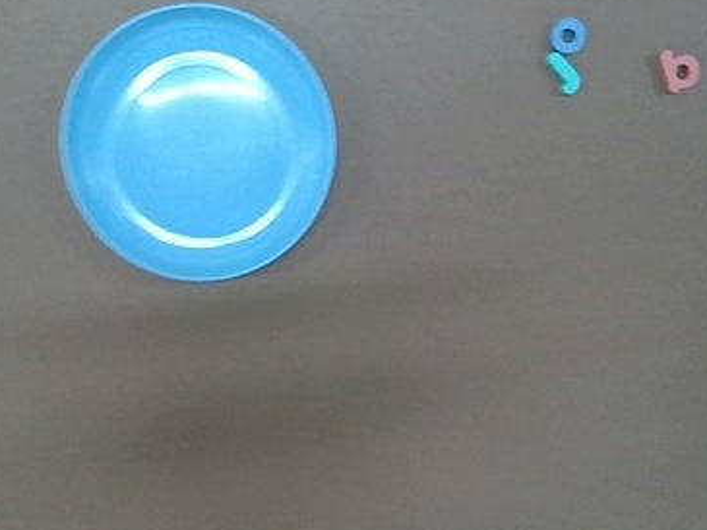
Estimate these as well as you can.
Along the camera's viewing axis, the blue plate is 0.556 meters out.
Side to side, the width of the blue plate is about 0.199 meters.
